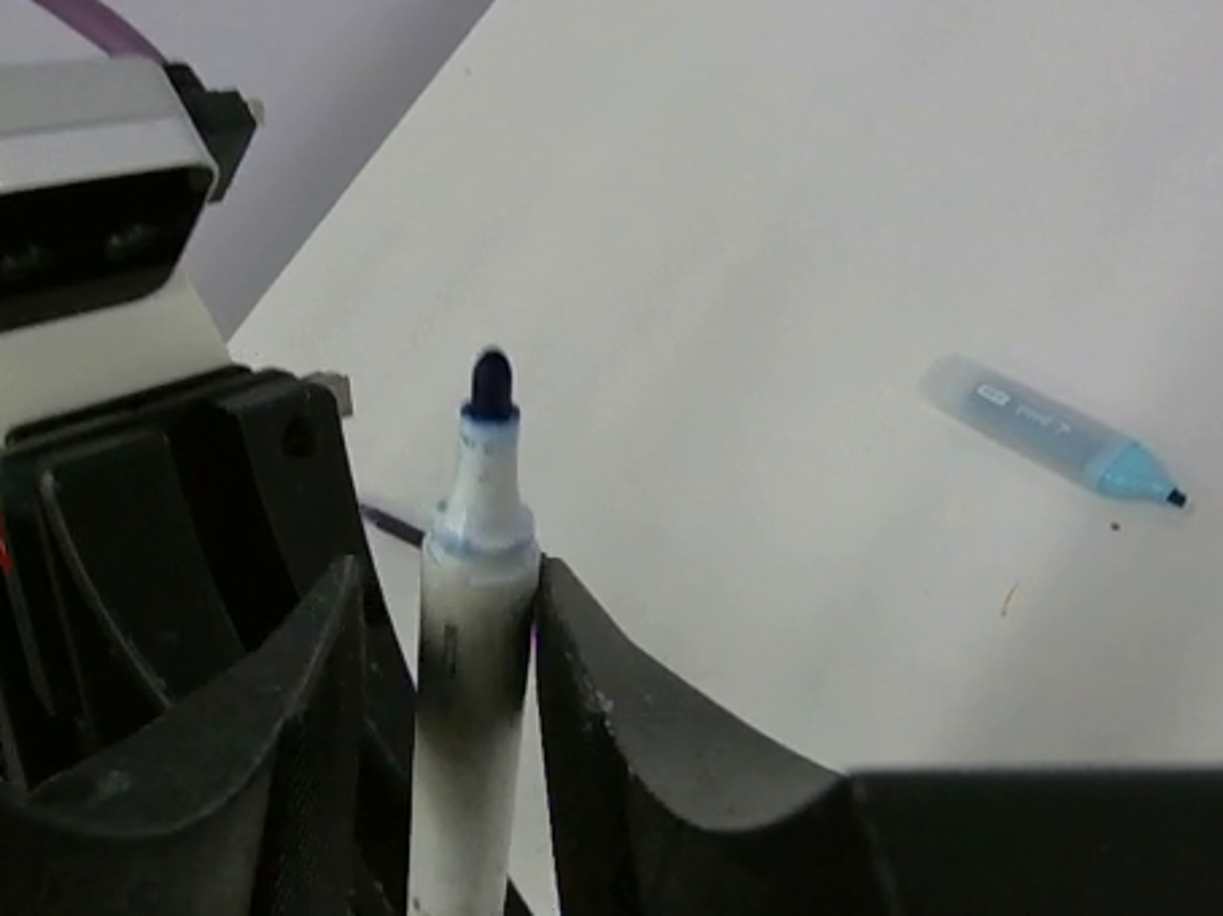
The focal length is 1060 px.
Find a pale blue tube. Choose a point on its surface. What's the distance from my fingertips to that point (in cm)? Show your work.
Where the fingertips would meet: pixel (447, 586), depth ≈ 14.9 cm
Pale blue tube: pixel (1008, 410), depth ≈ 41.1 cm
Ahead = object depth − fingertip depth = 41.1 − 14.9 = 26.2 cm
Right of the fingertips ≈ 21.7 cm
Down from the fingertips ≈ -3.2 cm
Straight-line distance = √(ahead² + right² + down²) = √(26.2² + 21.7² + (-3.2)²) = 34.2 cm
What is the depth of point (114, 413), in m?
0.19
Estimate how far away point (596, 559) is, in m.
0.49
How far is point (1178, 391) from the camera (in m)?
0.39
